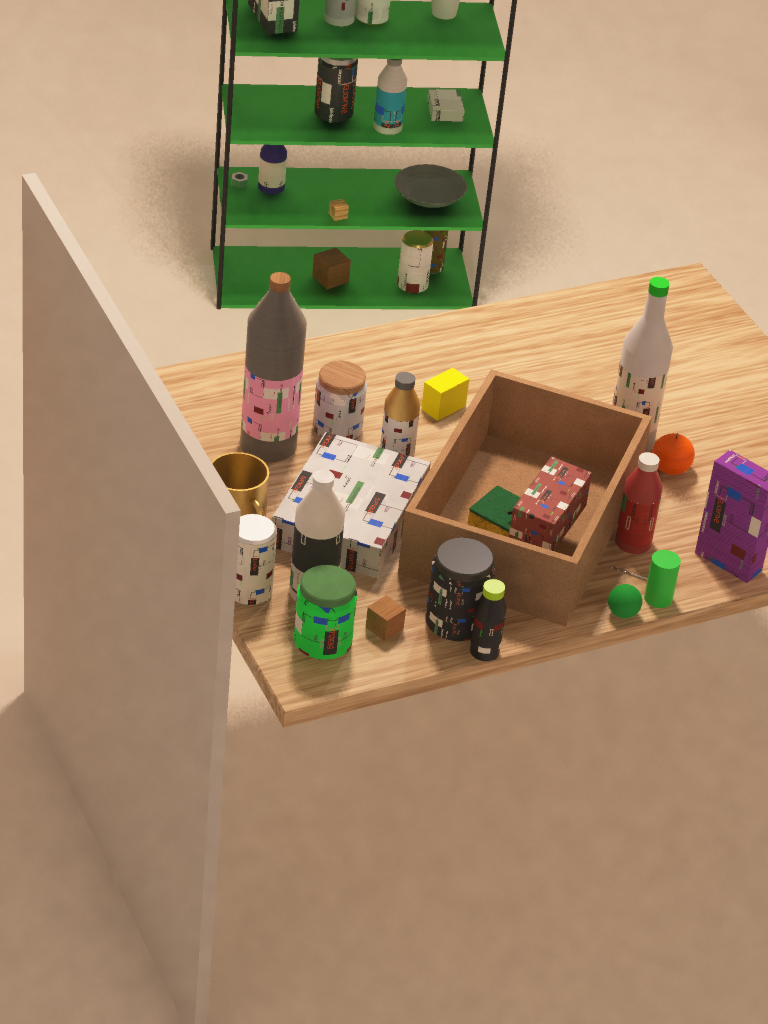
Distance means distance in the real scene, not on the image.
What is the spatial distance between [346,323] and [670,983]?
1802mm

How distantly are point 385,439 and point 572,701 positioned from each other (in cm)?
82.5

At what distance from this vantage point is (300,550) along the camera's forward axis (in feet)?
12.036

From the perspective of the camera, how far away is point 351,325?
5.387m

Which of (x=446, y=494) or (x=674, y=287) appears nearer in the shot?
(x=446, y=494)

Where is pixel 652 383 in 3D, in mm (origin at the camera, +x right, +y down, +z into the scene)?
(411, -197, 3975)

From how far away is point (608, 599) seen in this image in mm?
3751

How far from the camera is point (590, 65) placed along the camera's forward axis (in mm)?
6302

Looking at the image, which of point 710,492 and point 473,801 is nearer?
point 710,492

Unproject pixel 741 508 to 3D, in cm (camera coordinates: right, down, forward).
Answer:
(52.1, -0.5, 378.4)

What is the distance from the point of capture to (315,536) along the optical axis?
364.0 centimetres

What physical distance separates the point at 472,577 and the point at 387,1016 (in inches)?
31.20

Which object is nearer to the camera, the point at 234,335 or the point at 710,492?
the point at 710,492

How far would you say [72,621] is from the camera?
407.1 cm

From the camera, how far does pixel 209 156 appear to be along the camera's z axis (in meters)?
5.840

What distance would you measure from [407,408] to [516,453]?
0.714 feet

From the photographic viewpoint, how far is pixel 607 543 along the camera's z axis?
3889 millimetres

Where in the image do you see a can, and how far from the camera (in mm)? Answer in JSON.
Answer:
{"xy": [255, 559], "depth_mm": 3655}
